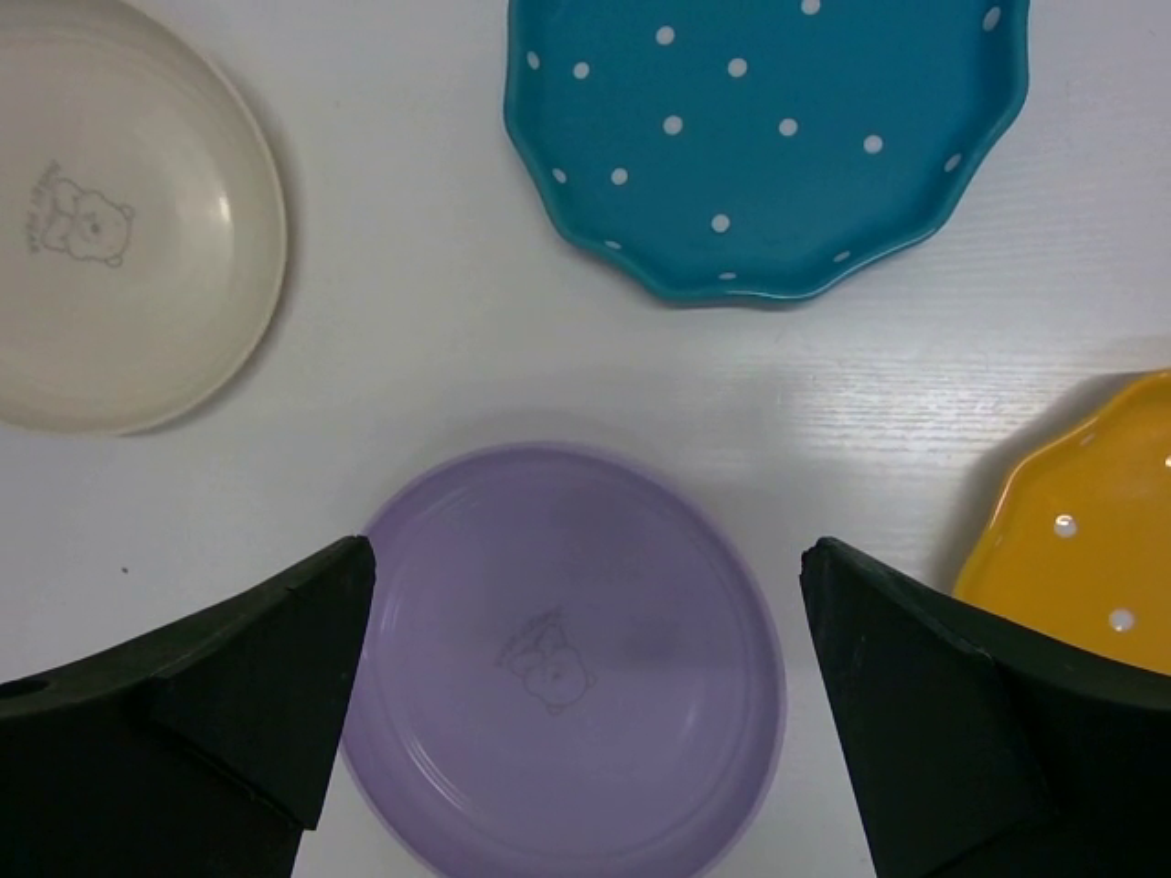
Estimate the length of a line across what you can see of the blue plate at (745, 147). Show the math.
Physical span: about 17.6 cm
Opposite edges: (518, 151), (988, 151)
Span in the image = 988 - 518 = 470 px
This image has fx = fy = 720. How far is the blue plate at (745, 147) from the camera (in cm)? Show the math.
Distance = focal length * physical span / span in the image = 720 * 17.6 / 470 = 27.0 cm
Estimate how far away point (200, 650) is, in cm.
8.7
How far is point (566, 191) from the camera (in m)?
0.295
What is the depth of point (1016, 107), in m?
0.250
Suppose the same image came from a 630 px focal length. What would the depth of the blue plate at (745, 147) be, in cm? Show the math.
Distance = focal length * physical span / span in the image = 630 * 17.6 / 470 = 23.6 cm
